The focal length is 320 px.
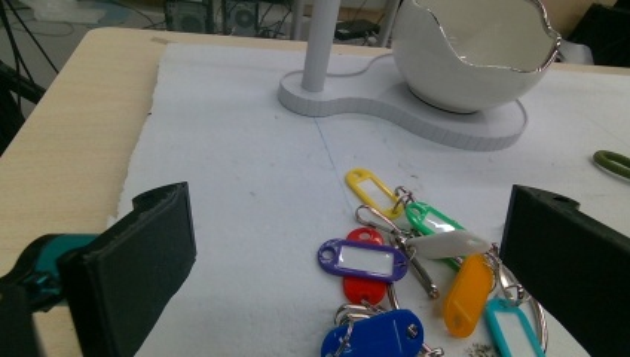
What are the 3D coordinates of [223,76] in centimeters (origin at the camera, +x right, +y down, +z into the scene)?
(-8.5, -9.5, 30.2)

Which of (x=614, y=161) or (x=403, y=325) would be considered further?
(x=614, y=161)

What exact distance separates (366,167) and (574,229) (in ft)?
0.560

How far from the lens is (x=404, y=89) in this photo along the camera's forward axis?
0.311 metres

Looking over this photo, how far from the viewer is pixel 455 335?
15.1 cm

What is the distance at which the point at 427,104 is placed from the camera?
0.973ft

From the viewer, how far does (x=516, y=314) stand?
165 millimetres

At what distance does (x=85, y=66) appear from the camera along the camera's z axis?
312 mm

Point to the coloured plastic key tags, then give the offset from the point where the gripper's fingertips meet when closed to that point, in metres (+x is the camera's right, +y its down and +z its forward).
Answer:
(404, 271), offset (0.036, 0.042, 0.053)

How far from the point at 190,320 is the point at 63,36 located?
2.062m

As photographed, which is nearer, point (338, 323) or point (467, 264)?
point (338, 323)

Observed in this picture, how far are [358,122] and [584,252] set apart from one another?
0.223 metres

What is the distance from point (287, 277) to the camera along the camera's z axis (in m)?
0.165

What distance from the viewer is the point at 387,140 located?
27.0cm

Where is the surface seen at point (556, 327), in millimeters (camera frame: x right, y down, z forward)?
(129, 80, 170)

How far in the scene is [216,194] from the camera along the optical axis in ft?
0.648

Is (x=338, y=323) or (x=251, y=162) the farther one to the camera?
(x=251, y=162)

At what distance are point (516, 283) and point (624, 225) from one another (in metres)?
0.139
